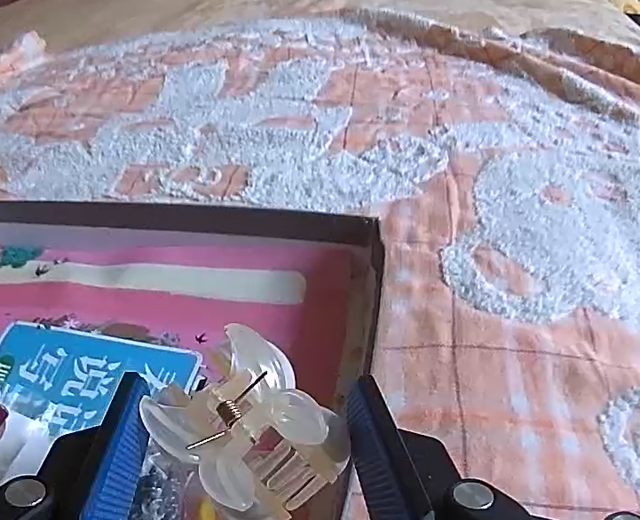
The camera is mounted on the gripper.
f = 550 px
**Question:** I'd like the distance from the camera to the blue card @ x=84, y=365.
**Answer:** Approximately 10.1 inches

**Question:** Looking at this photo, what's the depth of the orange bedspread @ x=608, y=293?
**Answer:** Approximately 11.1 inches

**Question:** The surface at x=90, y=453: less than 2 inches from camera?
**Answer:** No

